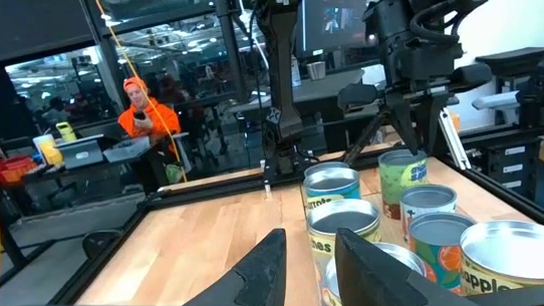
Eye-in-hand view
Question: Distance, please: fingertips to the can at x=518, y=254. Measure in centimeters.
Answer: about 18.3cm

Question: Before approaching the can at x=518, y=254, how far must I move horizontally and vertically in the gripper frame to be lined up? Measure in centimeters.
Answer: 14.8cm right, 6.1cm down

